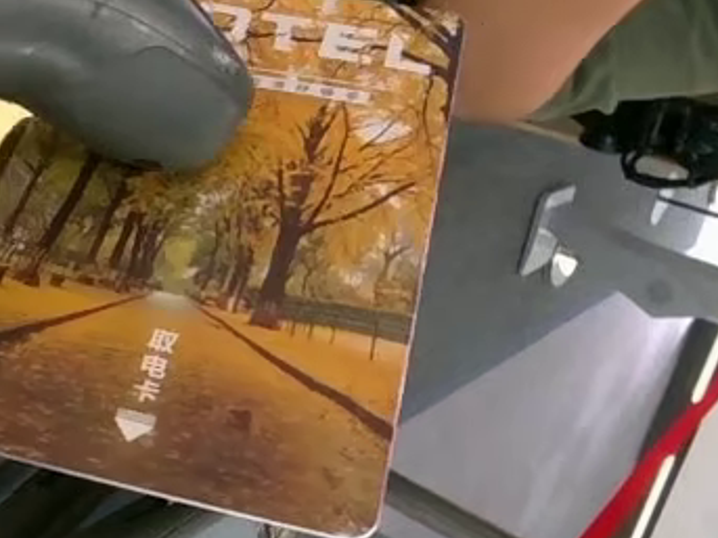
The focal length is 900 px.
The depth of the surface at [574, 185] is 3.610 metres.
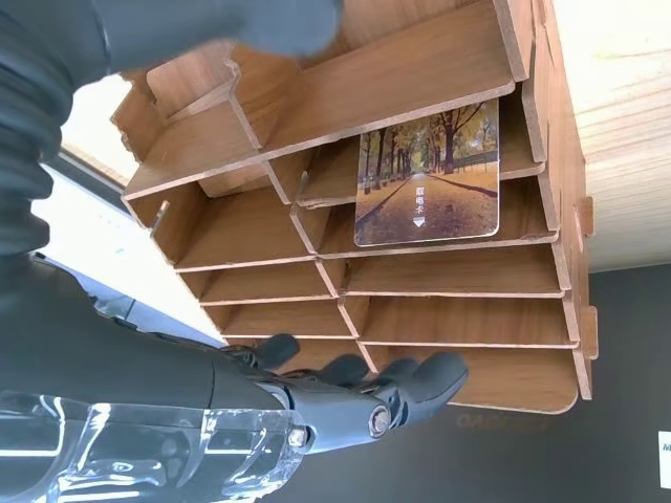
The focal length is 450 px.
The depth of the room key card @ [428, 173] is 0.165 metres.
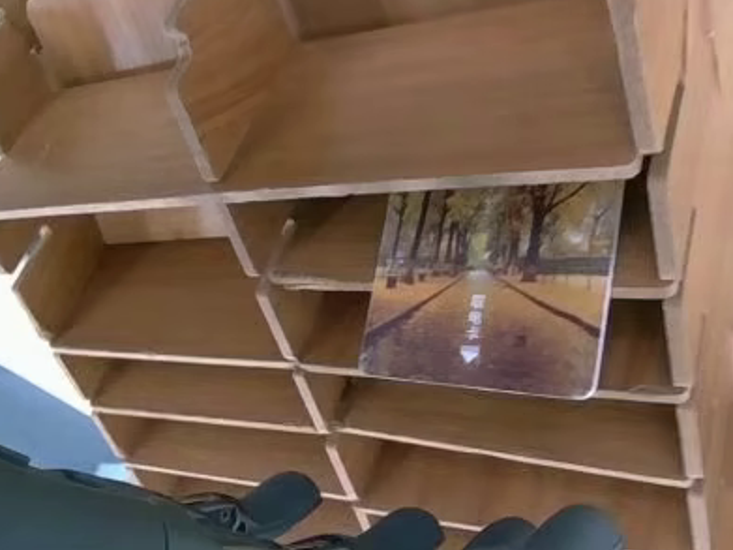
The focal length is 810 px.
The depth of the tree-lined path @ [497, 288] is 0.176 metres.
